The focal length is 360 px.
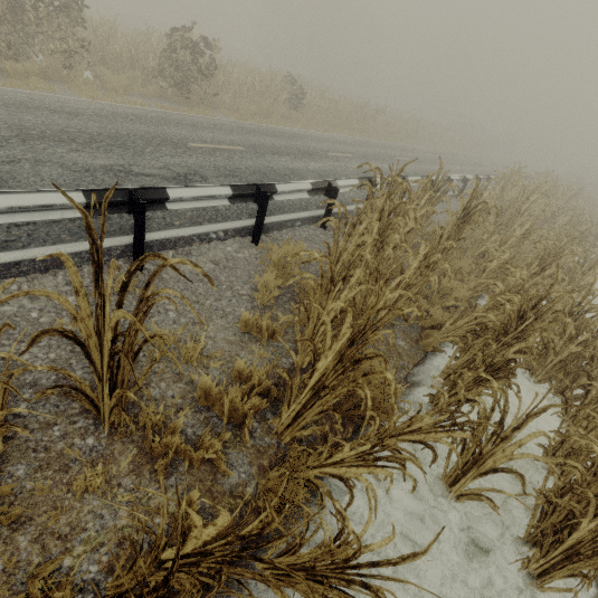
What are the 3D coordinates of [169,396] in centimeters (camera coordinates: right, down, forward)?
(-115, 88, 327)

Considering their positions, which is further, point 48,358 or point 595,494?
point 48,358

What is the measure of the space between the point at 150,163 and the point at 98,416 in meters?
5.80

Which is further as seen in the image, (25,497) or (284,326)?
(284,326)

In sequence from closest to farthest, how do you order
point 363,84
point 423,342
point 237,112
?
1. point 423,342
2. point 237,112
3. point 363,84

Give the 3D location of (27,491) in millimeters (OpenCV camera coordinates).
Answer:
(-1749, 1248, 2409)

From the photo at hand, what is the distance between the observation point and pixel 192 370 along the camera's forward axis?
3.58 meters

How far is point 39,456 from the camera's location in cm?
260

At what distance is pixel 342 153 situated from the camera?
557 inches

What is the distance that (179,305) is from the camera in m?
4.34

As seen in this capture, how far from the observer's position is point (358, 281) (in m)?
5.18

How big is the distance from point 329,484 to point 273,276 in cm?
251

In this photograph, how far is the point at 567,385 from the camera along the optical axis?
206 inches

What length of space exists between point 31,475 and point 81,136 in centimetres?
687

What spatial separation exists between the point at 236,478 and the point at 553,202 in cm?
1495

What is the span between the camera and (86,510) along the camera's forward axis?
240 centimetres

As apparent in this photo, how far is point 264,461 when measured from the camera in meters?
3.05

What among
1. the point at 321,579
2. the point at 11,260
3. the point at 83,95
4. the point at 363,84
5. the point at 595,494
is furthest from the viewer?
the point at 363,84

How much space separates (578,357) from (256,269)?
5.05m

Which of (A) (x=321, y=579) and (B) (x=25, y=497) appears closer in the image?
(A) (x=321, y=579)

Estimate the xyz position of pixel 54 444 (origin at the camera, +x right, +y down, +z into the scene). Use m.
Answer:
(-1.76, 1.06, 2.69)

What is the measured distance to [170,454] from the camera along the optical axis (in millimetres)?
2581
